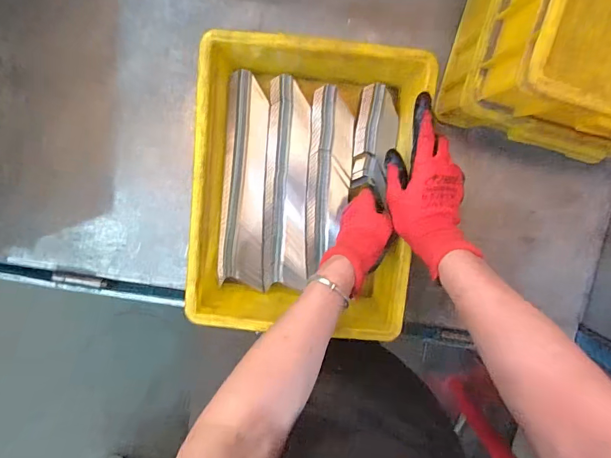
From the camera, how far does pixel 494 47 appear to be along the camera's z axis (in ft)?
1.367

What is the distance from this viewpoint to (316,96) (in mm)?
517

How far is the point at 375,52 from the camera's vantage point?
427mm

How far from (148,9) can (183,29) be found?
0.169 ft

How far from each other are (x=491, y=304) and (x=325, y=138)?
29.5cm

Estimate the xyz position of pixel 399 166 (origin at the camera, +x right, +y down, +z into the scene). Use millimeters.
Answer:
(105, -69, 438)

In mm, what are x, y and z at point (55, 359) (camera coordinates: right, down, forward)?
(-456, 238, 719)

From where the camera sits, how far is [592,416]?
0.871 ft

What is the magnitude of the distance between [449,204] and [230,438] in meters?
0.313

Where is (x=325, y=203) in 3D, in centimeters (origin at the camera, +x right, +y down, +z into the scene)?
(2.7, -3.5, 54.1)

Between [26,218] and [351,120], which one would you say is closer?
[351,120]

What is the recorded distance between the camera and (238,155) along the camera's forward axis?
1.744ft

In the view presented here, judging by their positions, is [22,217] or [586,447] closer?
[586,447]

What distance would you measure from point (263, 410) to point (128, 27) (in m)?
0.511

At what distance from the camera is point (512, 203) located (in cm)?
57.5

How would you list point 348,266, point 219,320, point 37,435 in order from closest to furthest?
point 348,266 → point 219,320 → point 37,435

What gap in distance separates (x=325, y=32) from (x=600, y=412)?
509 mm

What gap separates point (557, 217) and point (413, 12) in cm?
36.6

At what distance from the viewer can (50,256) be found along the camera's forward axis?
59.5cm

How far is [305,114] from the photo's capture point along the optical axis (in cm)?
52.3

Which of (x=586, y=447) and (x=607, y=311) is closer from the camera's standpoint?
(x=586, y=447)

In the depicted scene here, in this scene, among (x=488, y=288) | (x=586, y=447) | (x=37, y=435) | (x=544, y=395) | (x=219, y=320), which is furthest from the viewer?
(x=37, y=435)

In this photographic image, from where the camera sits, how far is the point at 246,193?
541 mm
